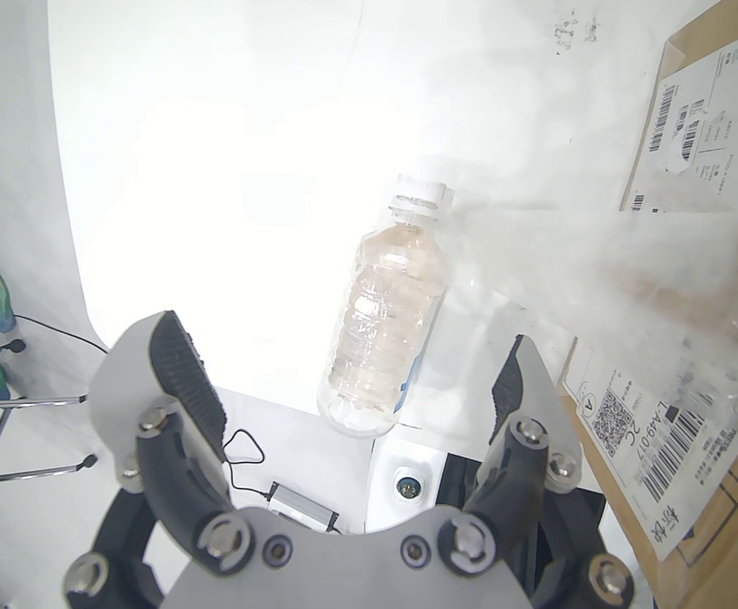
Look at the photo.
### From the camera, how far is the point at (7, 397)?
Roughly 140.3 centimeters.

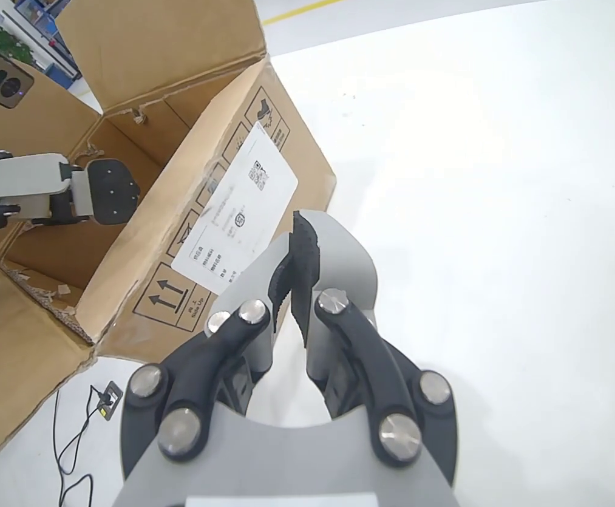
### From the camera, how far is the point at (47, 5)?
Roughly 354.1 centimeters.

